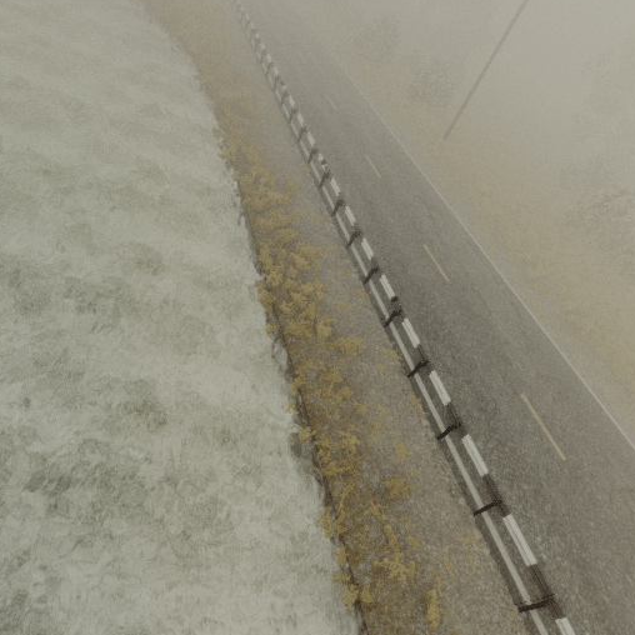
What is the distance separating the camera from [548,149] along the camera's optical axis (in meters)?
33.9

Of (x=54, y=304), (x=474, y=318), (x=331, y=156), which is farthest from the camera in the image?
(x=331, y=156)

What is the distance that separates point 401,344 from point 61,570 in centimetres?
995

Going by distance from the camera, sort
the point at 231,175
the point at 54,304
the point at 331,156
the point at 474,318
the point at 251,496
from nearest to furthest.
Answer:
the point at 251,496, the point at 54,304, the point at 474,318, the point at 231,175, the point at 331,156

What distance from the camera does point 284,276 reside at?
45.1 feet

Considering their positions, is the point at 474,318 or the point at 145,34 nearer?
the point at 474,318

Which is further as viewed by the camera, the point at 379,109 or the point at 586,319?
the point at 379,109

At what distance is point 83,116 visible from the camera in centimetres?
1719

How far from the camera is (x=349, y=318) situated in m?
13.4

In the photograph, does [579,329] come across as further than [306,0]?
No

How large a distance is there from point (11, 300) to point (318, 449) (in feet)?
29.2

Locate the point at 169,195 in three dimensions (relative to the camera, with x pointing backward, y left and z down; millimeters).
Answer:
(-15495, 5686, -4727)

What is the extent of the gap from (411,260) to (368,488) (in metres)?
9.50

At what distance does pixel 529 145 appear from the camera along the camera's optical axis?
3314cm

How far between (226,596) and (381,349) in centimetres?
755

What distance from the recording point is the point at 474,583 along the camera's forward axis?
9112 mm

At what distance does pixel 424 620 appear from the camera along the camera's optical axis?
27.4 ft

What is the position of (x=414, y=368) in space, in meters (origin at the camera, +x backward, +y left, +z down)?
(-12.58, -3.08, 1.58)

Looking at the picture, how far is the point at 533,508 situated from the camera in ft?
34.5

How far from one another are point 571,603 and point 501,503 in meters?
2.58
